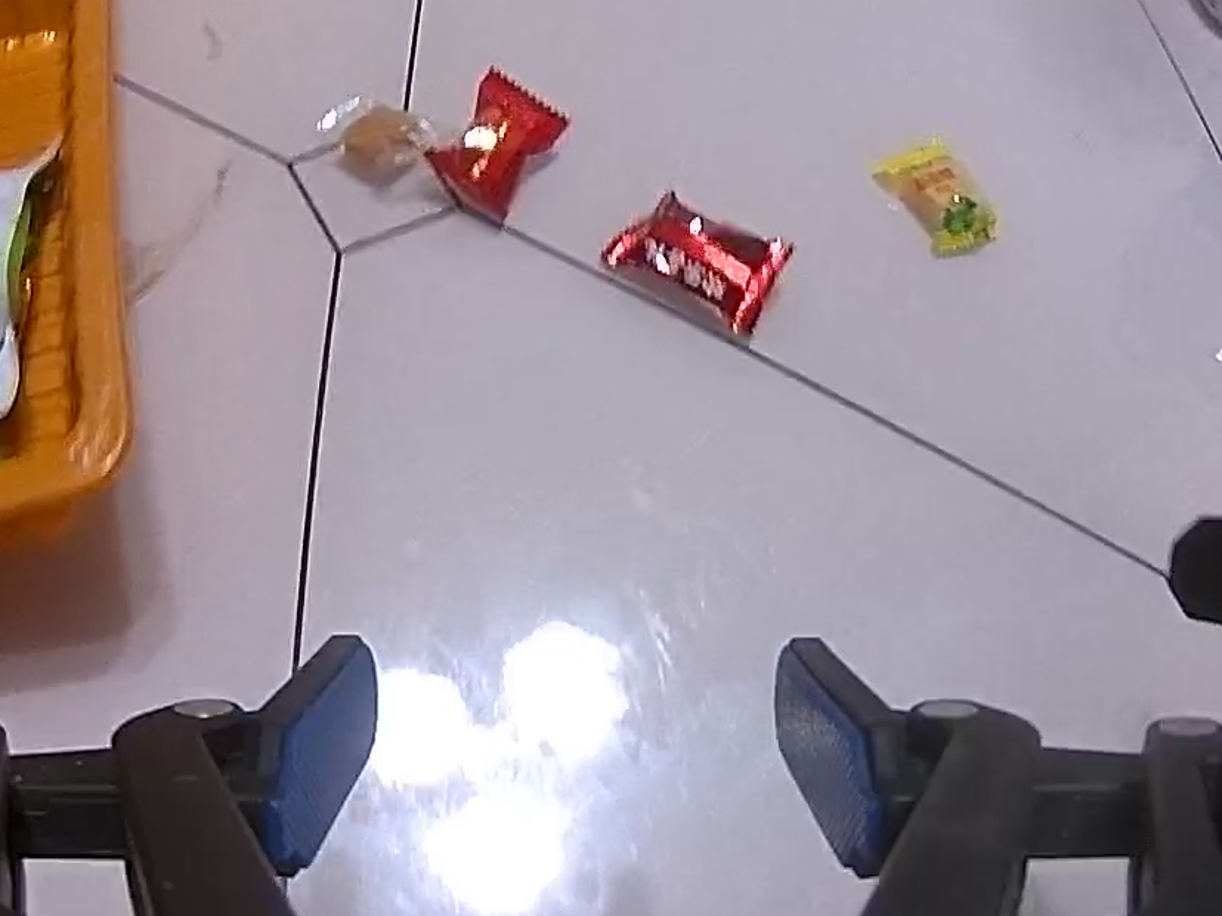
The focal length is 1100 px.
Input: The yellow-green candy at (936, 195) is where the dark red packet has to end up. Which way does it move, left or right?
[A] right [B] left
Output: [A]
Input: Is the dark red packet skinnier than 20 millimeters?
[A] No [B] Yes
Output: [A]
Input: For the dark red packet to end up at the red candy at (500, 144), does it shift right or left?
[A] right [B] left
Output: [B]
